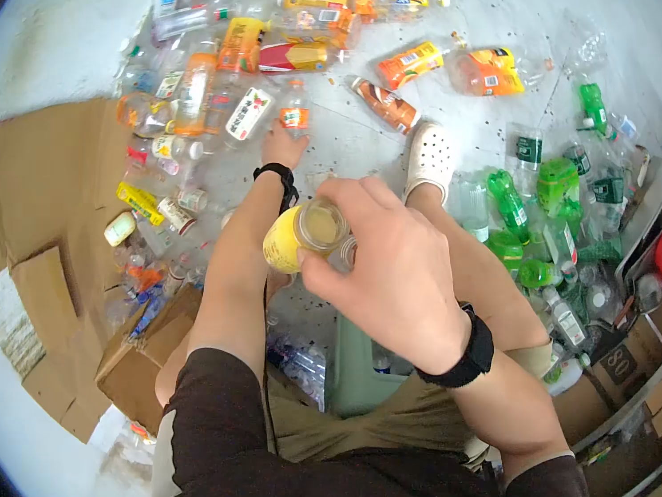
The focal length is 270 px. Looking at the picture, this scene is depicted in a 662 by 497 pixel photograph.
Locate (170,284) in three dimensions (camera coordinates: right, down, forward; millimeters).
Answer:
(-489, 114, 722)

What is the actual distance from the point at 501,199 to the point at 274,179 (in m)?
0.491

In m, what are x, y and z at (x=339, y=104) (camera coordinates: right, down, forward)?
(0.014, -0.301, 0.518)

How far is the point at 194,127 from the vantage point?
464 mm

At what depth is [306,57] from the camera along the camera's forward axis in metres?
0.422

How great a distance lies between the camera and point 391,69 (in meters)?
0.419

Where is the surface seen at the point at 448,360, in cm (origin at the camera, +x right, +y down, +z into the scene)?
(7.3, 7.2, 15.0)

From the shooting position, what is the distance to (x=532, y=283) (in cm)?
51.1

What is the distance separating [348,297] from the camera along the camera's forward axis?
0.165 metres

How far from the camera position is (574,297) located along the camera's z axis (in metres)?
0.506

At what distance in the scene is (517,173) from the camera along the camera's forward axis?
0.506 m

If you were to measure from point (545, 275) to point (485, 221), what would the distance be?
0.212m

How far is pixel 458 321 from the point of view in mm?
160

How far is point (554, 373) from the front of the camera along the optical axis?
1.807 ft

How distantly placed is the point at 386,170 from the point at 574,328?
655 millimetres

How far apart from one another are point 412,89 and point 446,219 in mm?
281

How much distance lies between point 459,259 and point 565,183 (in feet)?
1.329

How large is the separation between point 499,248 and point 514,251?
0.145 feet
